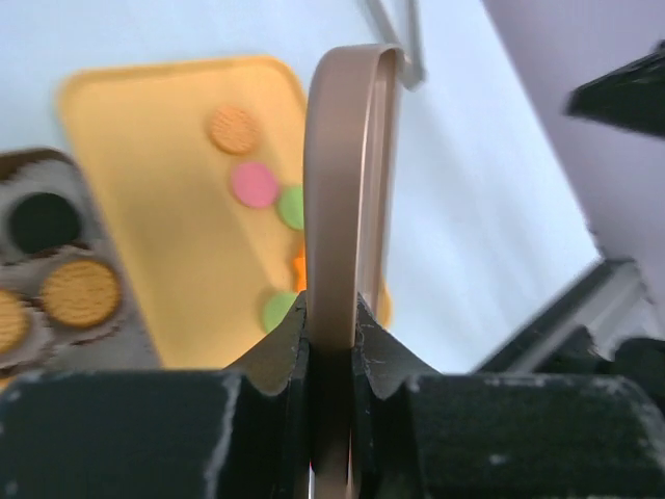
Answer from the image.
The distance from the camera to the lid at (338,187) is 8.1 cm.
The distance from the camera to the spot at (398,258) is 45.0 cm.
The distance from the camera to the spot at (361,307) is 12.4 cm.
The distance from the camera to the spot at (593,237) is 65.8 cm.
